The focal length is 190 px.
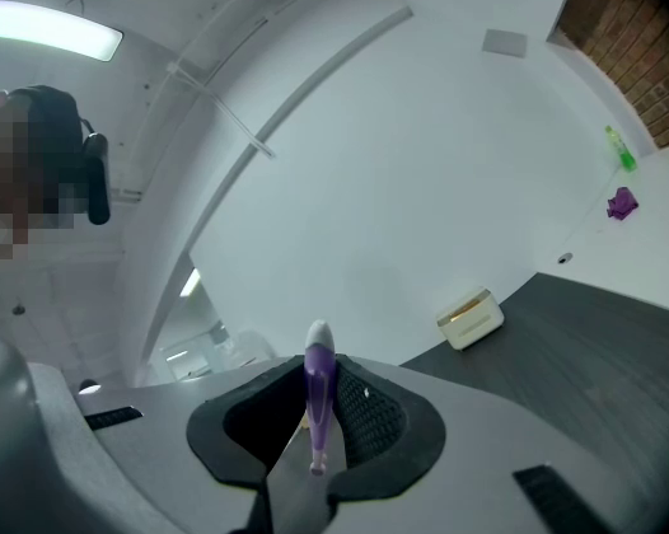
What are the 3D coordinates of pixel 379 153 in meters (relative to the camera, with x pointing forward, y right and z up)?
(0.714, 0.192, 0.466)

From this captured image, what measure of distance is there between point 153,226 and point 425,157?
7.314ft

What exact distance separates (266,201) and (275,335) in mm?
718

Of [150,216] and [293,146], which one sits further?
[150,216]

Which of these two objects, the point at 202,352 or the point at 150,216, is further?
the point at 202,352

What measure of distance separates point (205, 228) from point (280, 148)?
743 mm

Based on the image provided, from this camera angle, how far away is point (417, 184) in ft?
2.229

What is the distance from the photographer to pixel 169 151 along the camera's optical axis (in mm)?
1203

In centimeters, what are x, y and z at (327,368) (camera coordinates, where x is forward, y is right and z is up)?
(9.4, -0.3, -5.3)

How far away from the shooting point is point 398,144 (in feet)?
2.239

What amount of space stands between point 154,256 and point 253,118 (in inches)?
62.30

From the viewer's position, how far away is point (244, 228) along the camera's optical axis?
3.248ft

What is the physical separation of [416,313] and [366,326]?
8.33 inches

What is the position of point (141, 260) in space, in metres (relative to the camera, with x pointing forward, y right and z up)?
(1.551, -2.147, 0.069)

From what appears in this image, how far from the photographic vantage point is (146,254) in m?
1.480

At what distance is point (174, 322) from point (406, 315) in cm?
435.4

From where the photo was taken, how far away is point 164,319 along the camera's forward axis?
1.741 metres

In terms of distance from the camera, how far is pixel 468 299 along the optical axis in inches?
23.81

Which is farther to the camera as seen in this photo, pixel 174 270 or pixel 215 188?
pixel 174 270

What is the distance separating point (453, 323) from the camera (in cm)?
55.7

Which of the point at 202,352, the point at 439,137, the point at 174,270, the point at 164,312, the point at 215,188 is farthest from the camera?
the point at 202,352

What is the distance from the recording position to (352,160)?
753 mm

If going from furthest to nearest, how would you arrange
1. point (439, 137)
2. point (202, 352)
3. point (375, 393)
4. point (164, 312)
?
point (202, 352) > point (164, 312) > point (439, 137) > point (375, 393)
